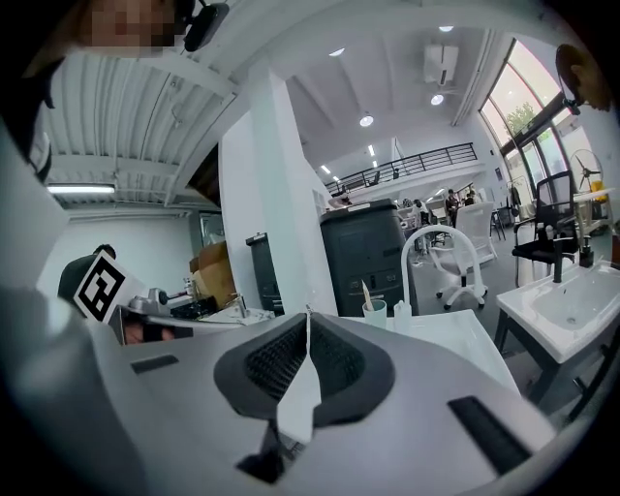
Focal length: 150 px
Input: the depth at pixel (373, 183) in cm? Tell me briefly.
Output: I'd say 543cm.
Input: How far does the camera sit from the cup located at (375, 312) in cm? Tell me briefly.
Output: I'd estimate 42cm.
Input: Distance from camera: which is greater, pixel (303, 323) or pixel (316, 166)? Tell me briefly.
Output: Pixel (316, 166), it's more distant.
